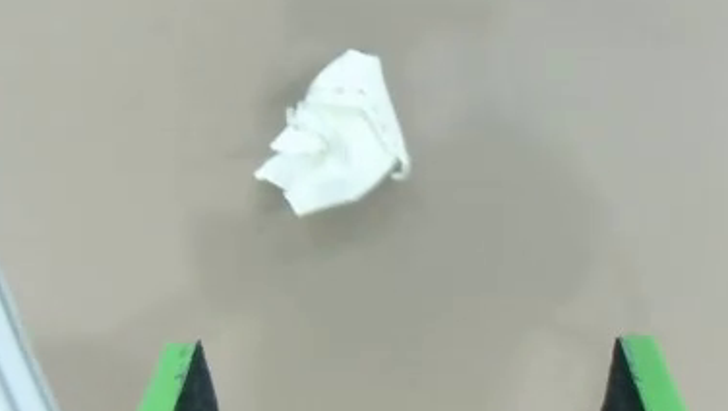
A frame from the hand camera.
Q: Give me the range from the camera to the paper at (x=337, y=150).
a: 0.177 meters
b: 0.411 meters
c: 0.270 meters
d: 0.116 meters
A: c
Q: For the paper at (x=337, y=150), is its width over 0.02 meters?
a: No
b: Yes
A: b
